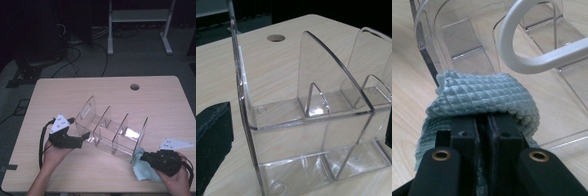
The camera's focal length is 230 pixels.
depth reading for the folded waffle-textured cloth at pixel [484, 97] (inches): 3.6
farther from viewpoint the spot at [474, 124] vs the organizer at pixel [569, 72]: organizer at pixel [569, 72]
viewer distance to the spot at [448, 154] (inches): 2.7
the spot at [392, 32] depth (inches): 14.2
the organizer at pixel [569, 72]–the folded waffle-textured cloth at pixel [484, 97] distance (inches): 6.8
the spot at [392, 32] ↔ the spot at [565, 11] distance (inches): 10.1
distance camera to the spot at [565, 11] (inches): 12.3
